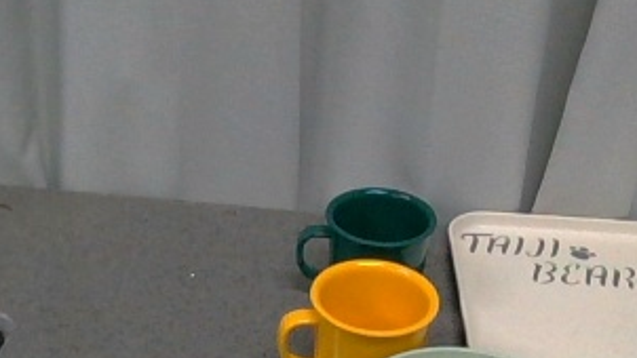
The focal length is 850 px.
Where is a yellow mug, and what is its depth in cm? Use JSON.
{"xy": [374, 308], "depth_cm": 53.2}
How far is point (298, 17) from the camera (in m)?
0.633
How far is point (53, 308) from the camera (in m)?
0.595
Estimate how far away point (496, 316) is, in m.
0.605
